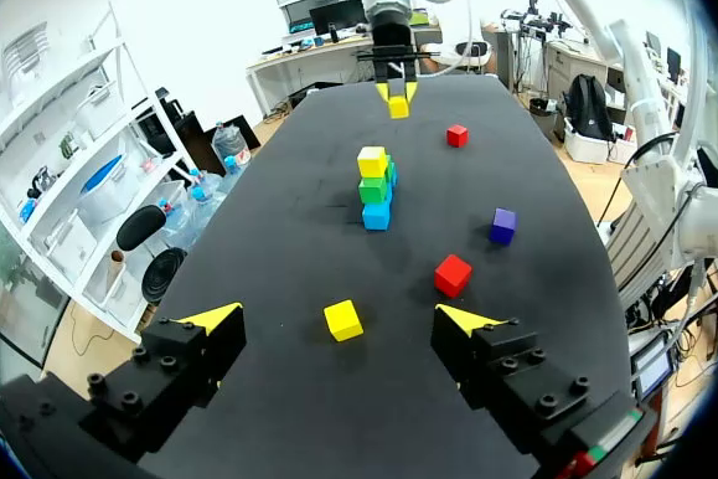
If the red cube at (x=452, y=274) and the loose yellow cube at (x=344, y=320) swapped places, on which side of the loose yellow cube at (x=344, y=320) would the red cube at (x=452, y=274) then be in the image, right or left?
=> left
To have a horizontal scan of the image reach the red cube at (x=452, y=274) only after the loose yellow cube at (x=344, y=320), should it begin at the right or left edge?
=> left
